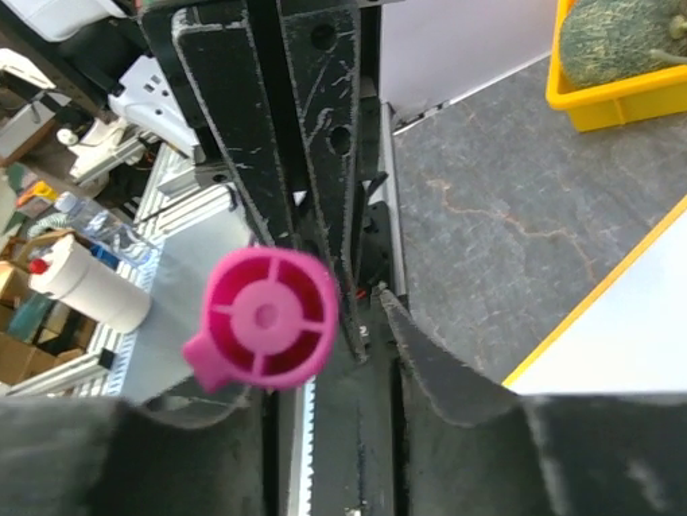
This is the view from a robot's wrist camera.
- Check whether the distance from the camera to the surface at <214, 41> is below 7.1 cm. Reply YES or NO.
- NO.
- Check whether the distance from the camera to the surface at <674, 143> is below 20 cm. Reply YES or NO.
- NO.
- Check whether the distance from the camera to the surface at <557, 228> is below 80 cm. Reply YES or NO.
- YES.
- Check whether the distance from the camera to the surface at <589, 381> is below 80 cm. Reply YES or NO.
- YES.
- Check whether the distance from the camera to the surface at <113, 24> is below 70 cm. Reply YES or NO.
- YES.
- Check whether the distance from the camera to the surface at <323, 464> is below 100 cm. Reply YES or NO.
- YES.
